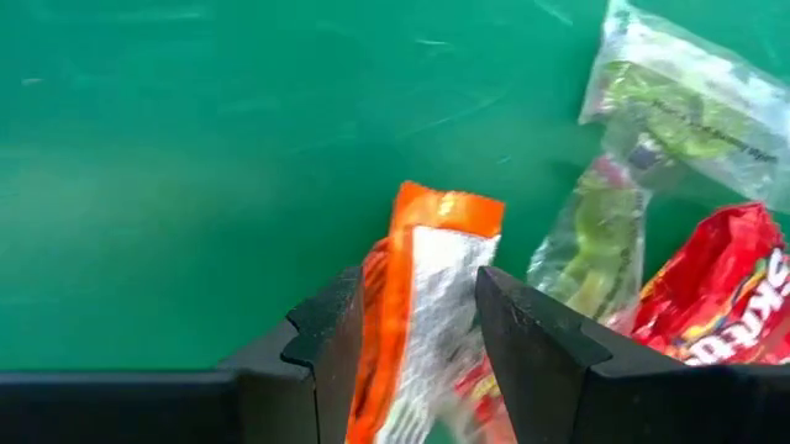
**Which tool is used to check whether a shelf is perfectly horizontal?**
A spirit level

**How far into the scene is the orange-and-white wrapped sweet at (425, 313), counting from the camera, in cm?**
The scene depth at the orange-and-white wrapped sweet at (425, 313) is 10.7 centimetres.

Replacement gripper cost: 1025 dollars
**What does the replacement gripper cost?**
The replacement gripper costs 1025 dollars.

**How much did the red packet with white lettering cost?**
I can't tell from the photo what it cost.

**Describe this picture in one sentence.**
Black gripper fingers are positioned around an orange and silvery-white packet on a green surface, with clear wrappers and a red packet with white lettering to the right.

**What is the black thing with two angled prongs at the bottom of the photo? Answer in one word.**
Gripper

**The red packet at (715, 290) left of the gripper? Write 1 for yes and 0 for no.**
0

**Q: lateral offset of the orange-and-white wrapped sweet at (425, 313) from the end effector's fingertips. In cm, please.**
The lateral shift required before the jaws line up with the orange-and-white wrapped sweet at (425, 313) is 0.2 centimetres left.

